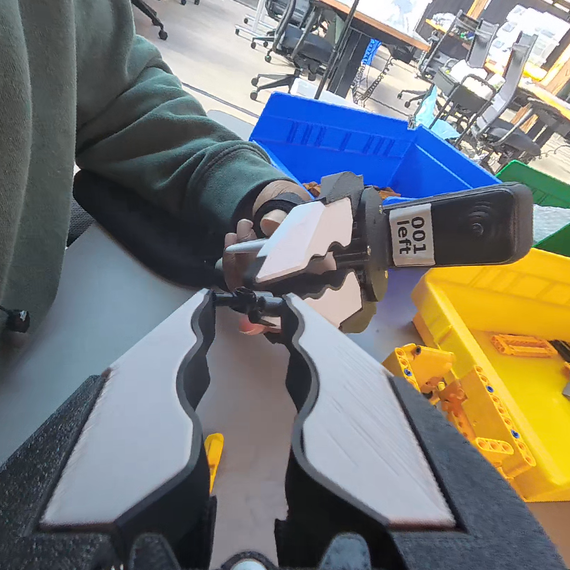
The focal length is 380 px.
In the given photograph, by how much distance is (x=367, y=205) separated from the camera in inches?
9.58

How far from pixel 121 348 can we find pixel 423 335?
0.287m

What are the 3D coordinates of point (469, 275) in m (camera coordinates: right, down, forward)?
(0.177, -0.006, 0.395)

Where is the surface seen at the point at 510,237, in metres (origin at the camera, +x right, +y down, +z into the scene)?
(0.124, -0.024, 0.231)

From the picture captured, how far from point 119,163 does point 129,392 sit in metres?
0.307

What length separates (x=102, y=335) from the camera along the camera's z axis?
0.255 metres

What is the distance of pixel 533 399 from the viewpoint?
0.390m

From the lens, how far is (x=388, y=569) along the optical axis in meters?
0.059

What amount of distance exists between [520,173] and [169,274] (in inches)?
25.63

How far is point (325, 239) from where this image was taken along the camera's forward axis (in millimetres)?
192

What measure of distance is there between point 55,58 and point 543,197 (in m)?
0.769

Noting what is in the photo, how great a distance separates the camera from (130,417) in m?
0.076

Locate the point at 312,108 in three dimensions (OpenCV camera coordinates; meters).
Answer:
(0.030, -0.210, 0.506)

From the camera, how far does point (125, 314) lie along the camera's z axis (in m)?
0.277

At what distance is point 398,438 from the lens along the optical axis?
0.250ft

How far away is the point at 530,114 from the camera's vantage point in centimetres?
310.0

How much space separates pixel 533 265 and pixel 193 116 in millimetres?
351
